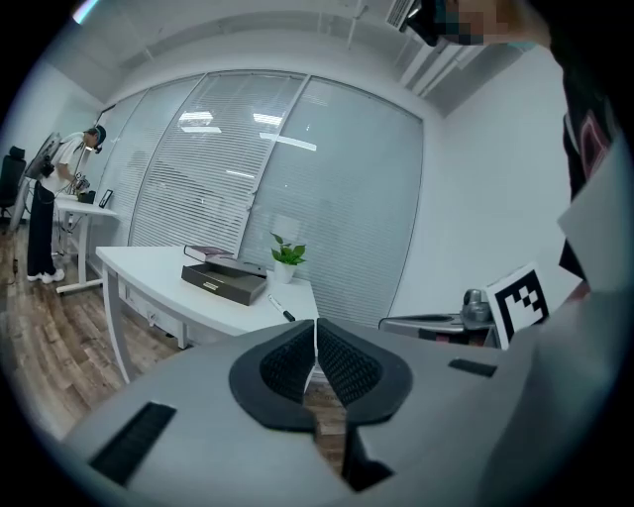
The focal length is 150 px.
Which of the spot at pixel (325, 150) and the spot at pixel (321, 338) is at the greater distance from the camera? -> The spot at pixel (325, 150).
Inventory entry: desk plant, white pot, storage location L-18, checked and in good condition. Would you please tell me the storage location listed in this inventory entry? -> Location L-18
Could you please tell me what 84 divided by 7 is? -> 84 divided by 7 is 12.
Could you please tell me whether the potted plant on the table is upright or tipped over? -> The potted plant is standing upright.
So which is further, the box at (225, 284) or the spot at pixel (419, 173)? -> The spot at pixel (419, 173), it's more distant.
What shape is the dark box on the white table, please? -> Rectangular
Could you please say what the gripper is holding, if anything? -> The gripper isn't holding anything.
